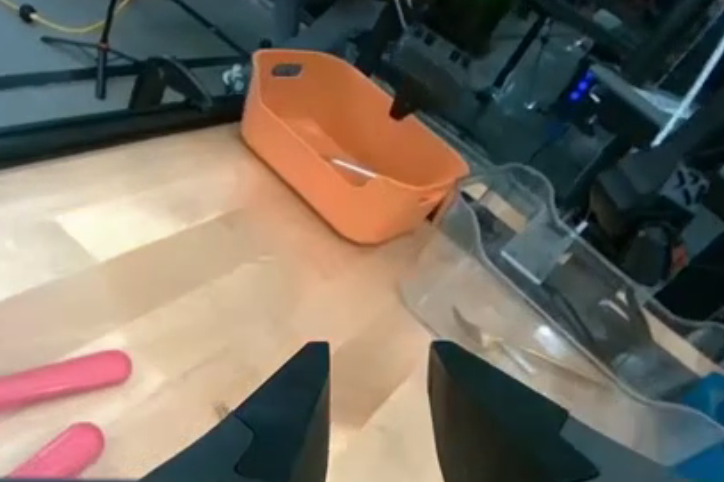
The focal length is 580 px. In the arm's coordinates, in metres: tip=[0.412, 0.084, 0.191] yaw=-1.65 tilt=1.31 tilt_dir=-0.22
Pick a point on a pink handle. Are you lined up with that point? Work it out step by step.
Pink handle: pixel (98, 370)
Where the gripper would land if lowered straight down: below the picture
Gap right in the picture ≈ -0.049 m
Gap up in the picture ≈ 0.133 m
Picture right, in the arm's axes = (cos(yaw), sin(yaw)) = (cos(-1.65), sin(-1.65)) = (-0.079, -0.997)
Picture up, in the arm's axes = (-sin(yaw), cos(yaw)) = (0.997, -0.079)
Move = gap right × picture right + gap up × picture up = -0.049 × (-0.079, -0.997) + 0.133 × (0.997, -0.079) = (0.136, 0.038) m
Goal = tip + move = (0.412, 0.084) + (0.136, 0.038) = (0.548, 0.122) m
Length of the move = √(0.136² + 0.038²) = 0.141 m
Lined up (within 0.02 m)? 0.141 ≥ 0.02, so no
